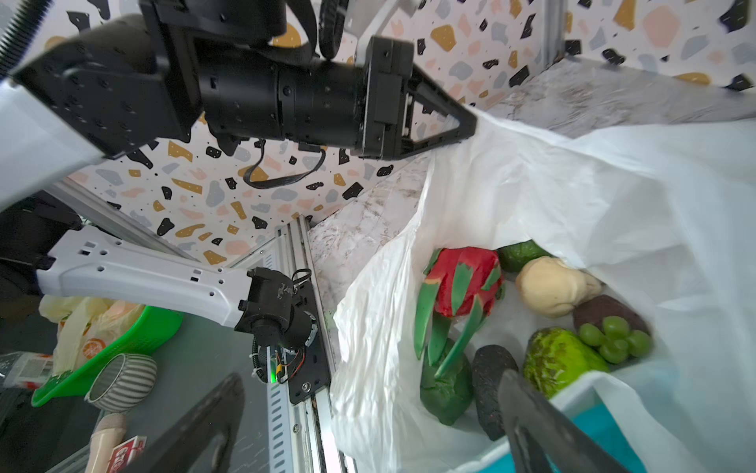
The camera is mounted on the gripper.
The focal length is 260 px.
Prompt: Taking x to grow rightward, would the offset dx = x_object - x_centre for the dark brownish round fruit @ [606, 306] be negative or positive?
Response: positive

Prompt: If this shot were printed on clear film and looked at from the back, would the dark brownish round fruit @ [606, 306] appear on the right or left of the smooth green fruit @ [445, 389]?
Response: left

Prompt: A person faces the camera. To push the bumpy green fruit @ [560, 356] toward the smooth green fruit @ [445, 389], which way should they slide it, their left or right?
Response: right

